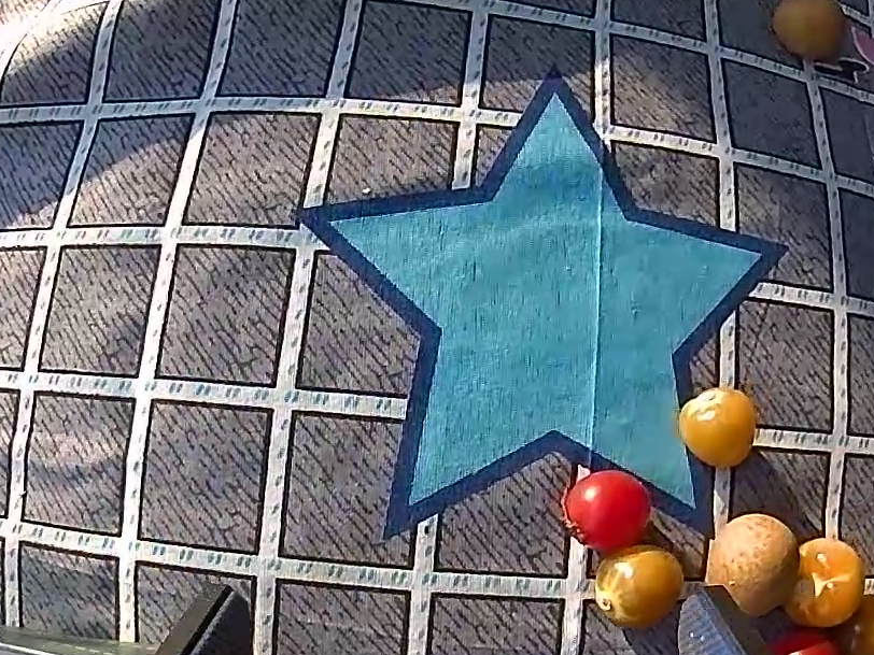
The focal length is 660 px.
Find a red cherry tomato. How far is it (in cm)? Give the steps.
Pixel: (608, 508)
Opposite edges: (569, 523), (648, 497)
Span in pixels = sqrt((648 - 569)**2 + (523 - 497)**2) = 83 px
Real span ~ 2.1 cm
Distance from the camera = focal length * real span / span in pixels = 660 * 2.1 / 83 = 16.7 cm
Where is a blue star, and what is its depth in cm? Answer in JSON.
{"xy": [561, 309], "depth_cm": 17.4}
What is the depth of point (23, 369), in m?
0.162
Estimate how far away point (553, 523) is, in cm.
16.9
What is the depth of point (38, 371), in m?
0.163
